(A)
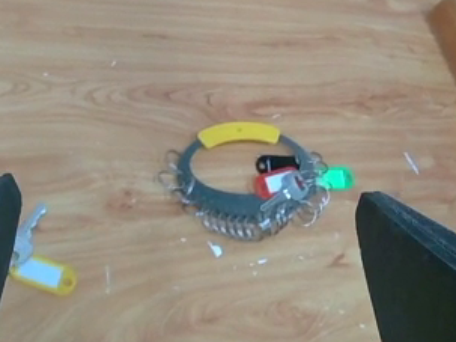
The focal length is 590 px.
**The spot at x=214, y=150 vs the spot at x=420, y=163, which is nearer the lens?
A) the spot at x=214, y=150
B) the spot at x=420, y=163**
A)

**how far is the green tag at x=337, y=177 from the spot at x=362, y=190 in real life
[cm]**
3.0 cm

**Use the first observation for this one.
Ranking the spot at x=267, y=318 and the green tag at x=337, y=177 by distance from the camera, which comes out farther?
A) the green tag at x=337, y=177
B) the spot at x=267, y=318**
A)

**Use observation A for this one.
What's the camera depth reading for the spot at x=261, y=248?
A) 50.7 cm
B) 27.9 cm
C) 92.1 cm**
A)

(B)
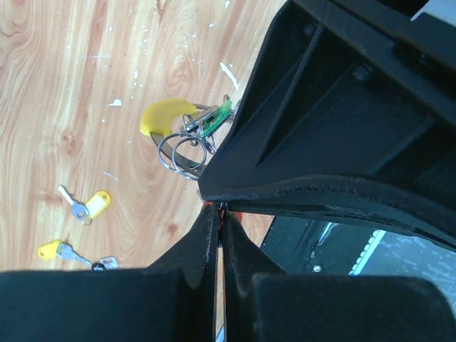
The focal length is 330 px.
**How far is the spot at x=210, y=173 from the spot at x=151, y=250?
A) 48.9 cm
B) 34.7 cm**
B)

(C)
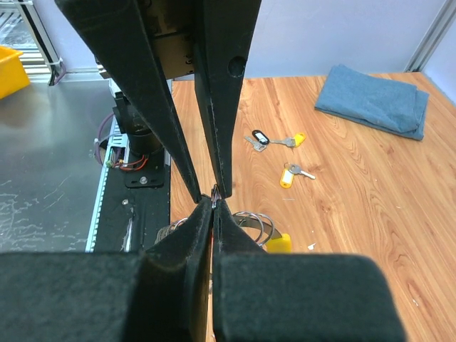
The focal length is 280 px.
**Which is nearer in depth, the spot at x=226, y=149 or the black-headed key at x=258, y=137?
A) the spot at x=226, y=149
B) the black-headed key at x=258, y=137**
A)

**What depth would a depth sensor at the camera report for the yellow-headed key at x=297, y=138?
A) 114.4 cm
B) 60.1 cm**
B)

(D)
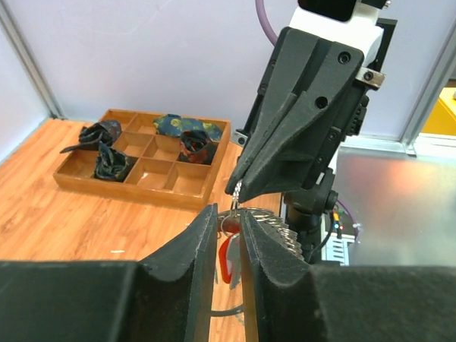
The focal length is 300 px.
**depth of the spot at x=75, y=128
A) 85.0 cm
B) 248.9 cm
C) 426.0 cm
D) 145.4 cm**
A)

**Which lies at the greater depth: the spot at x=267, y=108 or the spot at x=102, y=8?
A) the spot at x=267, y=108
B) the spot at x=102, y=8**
B)

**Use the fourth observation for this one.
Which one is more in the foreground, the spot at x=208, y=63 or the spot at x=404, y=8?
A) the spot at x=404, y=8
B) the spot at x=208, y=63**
A)

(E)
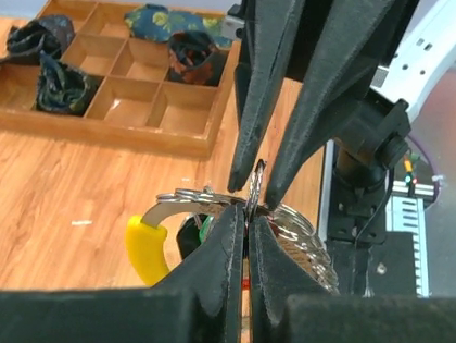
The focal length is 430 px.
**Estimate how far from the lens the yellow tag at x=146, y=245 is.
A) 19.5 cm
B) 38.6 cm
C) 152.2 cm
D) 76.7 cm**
A)

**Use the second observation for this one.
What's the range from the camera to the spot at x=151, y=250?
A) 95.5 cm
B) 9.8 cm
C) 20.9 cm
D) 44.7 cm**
D)

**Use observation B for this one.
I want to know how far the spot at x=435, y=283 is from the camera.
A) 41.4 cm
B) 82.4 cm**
A)

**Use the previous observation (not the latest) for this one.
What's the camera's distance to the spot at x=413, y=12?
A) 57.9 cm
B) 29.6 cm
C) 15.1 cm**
A)

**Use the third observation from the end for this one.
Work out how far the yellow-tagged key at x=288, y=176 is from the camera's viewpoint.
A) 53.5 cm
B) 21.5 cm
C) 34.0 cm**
A)

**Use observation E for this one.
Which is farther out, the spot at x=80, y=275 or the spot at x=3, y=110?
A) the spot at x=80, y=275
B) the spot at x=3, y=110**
B)

